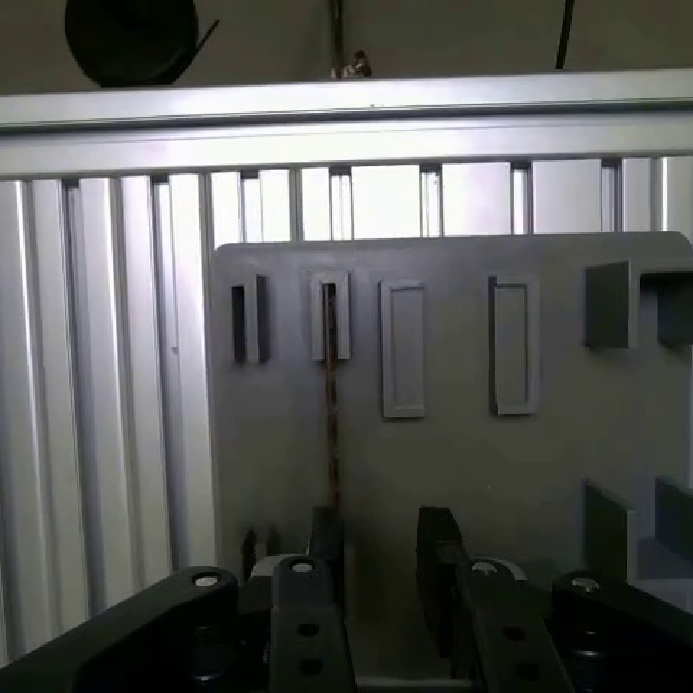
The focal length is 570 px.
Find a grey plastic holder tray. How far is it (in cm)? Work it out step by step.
Location: (516, 367)
Edges: (217, 464), (688, 448)
Size in the image = √((688 - 217)² + (464 - 448)²) = 471 px
Physical size ≈ 20.4 cm
Depth = focal length × physical size / size in the image = 570 × 20.4 / 471 = 24.7 cm
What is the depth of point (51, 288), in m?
0.252
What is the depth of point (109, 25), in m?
0.980
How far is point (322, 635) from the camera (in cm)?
8.8
